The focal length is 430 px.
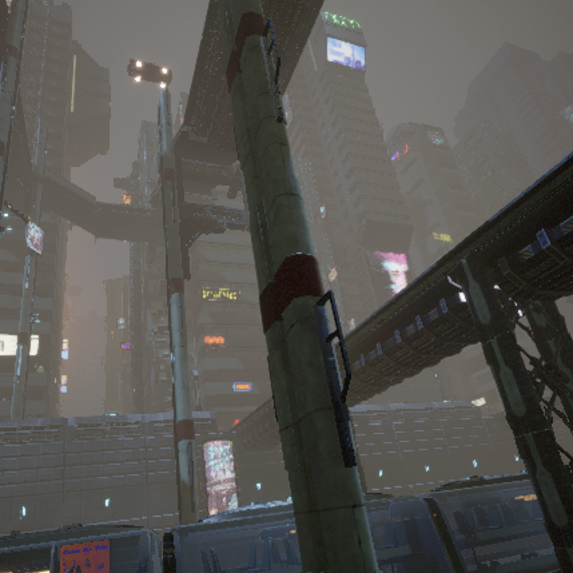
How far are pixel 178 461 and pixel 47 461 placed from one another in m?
14.1

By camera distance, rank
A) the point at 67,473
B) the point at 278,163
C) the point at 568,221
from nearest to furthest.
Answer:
the point at 278,163
the point at 568,221
the point at 67,473

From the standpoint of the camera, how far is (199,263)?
2171 inches

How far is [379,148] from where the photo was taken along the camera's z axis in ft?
264

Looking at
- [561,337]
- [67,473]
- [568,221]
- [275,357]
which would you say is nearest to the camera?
[275,357]

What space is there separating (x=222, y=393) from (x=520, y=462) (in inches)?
1315

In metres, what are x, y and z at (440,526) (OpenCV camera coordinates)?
(4.79, 7.58, 12.98)

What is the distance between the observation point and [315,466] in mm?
8218

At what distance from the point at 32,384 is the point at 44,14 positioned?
60586 mm

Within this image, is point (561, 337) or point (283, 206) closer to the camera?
point (283, 206)

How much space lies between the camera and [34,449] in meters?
28.9

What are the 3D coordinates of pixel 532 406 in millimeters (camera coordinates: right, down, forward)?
(6988, 3515, 12503)

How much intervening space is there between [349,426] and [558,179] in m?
9.21

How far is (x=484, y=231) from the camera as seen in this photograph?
46.5ft

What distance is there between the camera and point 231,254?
57.5 meters

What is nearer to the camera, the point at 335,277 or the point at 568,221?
the point at 568,221

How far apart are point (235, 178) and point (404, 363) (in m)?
23.3

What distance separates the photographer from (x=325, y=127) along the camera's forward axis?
8440 cm

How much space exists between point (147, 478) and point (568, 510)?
94.0ft

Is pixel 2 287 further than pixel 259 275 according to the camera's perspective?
Yes

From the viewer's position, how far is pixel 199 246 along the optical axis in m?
56.7

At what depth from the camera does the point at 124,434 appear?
3239cm

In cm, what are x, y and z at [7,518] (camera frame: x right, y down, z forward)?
(-1928, 1599, 2627)
